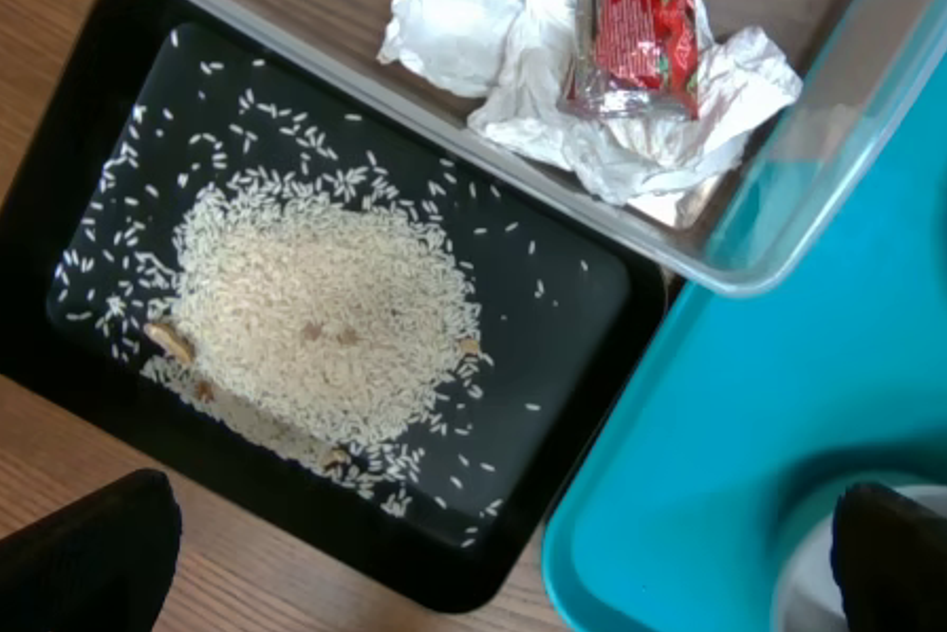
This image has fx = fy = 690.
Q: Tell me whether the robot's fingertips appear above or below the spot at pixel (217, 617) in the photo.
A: above
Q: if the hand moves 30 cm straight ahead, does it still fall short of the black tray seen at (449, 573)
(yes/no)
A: no
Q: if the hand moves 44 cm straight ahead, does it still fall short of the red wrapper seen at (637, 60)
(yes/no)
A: no
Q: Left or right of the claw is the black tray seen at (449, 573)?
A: left
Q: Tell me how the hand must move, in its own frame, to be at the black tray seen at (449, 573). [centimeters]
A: 3 cm to the left, 21 cm down, 16 cm forward
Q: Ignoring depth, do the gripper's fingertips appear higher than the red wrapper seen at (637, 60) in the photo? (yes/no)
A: no
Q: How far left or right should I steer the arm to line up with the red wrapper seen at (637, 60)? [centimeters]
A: 5 cm to the right
